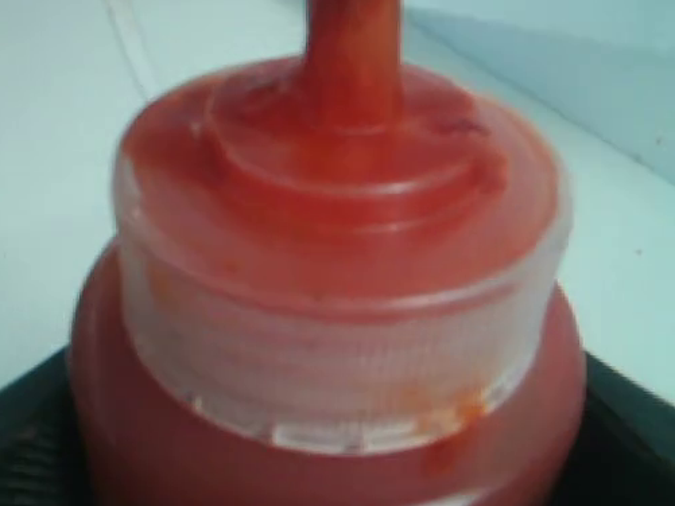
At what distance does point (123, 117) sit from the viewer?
24.68 inches

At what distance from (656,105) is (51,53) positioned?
1.944 ft

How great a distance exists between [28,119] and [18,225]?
0.149 m

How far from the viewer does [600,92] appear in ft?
1.838

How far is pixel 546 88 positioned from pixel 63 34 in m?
0.523

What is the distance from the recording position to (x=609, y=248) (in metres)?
0.528

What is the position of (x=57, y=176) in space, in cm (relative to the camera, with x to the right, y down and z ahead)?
(-24.2, -6.6, 56.4)

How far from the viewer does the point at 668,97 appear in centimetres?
51.5

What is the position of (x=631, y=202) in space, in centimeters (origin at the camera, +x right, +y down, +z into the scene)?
(24.3, -4.3, 56.5)

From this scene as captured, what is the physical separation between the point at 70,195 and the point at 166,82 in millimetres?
147

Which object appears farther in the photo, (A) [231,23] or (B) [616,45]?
(A) [231,23]

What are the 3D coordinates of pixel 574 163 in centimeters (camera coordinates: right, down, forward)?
(21.0, -8.0, 59.9)

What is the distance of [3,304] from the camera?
1.535ft

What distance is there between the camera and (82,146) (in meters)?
0.594

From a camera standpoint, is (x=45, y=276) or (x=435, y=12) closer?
(x=45, y=276)

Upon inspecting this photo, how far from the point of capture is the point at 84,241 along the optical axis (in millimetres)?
512

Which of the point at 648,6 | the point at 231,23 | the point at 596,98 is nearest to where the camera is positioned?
the point at 648,6

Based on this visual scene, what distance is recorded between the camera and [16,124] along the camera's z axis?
61.2 centimetres

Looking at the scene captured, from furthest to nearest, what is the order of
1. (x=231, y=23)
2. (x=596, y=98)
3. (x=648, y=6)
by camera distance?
1. (x=231, y=23)
2. (x=596, y=98)
3. (x=648, y=6)

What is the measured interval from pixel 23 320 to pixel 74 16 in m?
0.452

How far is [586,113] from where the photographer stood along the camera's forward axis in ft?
1.917

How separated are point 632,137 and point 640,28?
5.56 inches

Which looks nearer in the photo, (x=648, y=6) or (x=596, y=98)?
(x=648, y=6)
